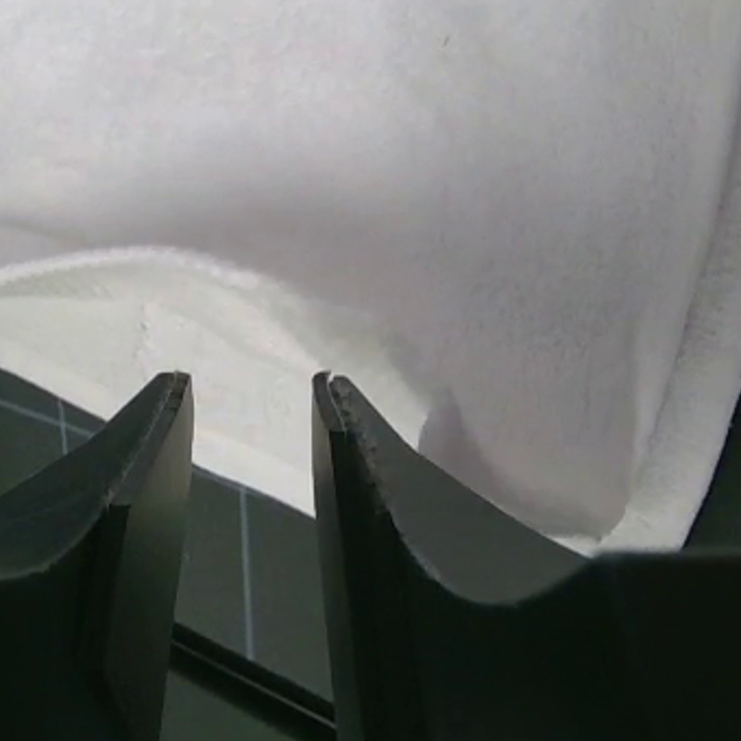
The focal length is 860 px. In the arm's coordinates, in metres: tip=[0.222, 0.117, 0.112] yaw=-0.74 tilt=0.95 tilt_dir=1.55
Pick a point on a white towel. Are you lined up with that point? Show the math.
White towel: pixel (404, 77)
Where the gripper would land if it went straight down: (500, 301)
Gap right in the picture: about -0.033 m
Gap up in the picture: about 0.055 m
Picture right, in the arm's axes = (cos(yaw), sin(yaw)) = (cos(-0.74), sin(-0.74)) = (0.738, -0.674)
Picture up, in the arm's axes = (-sin(yaw), cos(yaw)) = (0.674, 0.738)
Move = gap right * picture right + gap up * picture up = -0.033 * (0.738, -0.674) + 0.055 * (0.674, 0.738) = (0.013, 0.063) m
Target = tip + move = (0.222, 0.117) + (0.013, 0.063) = (0.235, 0.180) m
Distance to move = sqrt(0.013^2 + 0.063^2) = 0.064 m
Lined up (within 0.02 m)? 0.064 >= 0.02, so no
